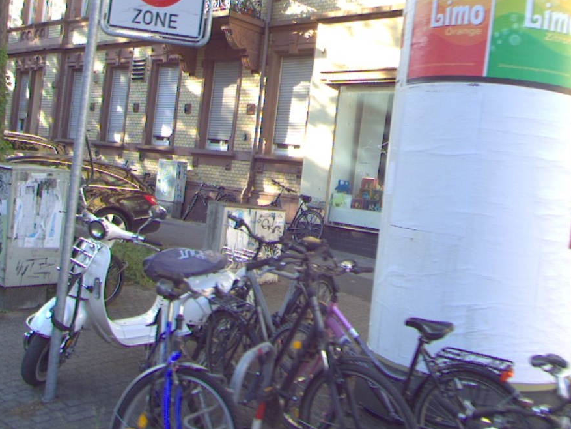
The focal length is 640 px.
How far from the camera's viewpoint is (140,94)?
17.8 metres

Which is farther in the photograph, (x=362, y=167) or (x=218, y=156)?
(x=218, y=156)

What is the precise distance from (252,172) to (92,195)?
4.93 metres

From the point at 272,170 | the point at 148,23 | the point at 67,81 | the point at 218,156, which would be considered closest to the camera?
the point at 148,23

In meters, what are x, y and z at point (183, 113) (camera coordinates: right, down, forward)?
(-2.58, -2.47, 16.46)

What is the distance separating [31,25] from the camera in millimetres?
22217

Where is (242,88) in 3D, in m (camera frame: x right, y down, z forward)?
(-0.98, -2.81, 14.94)

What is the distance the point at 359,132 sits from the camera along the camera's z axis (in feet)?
43.1

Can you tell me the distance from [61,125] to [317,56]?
10909 millimetres

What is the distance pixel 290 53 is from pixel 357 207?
3.72 m

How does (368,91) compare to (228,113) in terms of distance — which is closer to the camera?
(368,91)

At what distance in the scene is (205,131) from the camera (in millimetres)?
15982

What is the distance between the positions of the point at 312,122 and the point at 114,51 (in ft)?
27.3

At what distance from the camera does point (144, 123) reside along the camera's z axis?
57.7ft

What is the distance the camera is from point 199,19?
12.8 ft

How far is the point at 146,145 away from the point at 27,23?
345 inches

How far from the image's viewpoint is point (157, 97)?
17553 mm

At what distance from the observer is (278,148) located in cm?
1453

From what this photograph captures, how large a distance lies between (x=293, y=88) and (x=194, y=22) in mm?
10279

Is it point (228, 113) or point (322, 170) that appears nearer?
point (322, 170)

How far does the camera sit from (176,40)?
12.8 ft

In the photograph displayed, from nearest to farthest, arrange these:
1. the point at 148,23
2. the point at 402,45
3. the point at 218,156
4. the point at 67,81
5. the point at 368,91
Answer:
the point at 148,23
the point at 402,45
the point at 368,91
the point at 218,156
the point at 67,81

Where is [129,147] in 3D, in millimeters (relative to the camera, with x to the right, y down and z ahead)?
(-4299, -1797, 18008)
